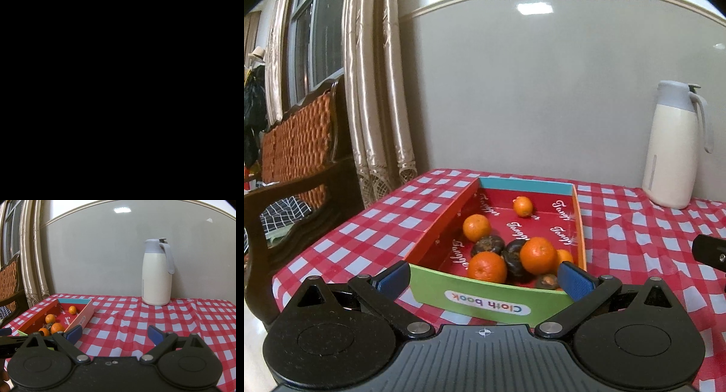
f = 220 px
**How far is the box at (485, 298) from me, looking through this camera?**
Roughly 18.0 centimeters.

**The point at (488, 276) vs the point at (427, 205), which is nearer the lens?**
The point at (488, 276).

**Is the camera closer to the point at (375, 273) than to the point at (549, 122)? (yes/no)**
Yes.

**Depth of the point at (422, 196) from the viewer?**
Roughly 47.8 centimeters.

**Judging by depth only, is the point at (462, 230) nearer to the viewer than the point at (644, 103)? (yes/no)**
Yes.

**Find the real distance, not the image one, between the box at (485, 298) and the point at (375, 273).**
Roughly 16.7 centimeters.

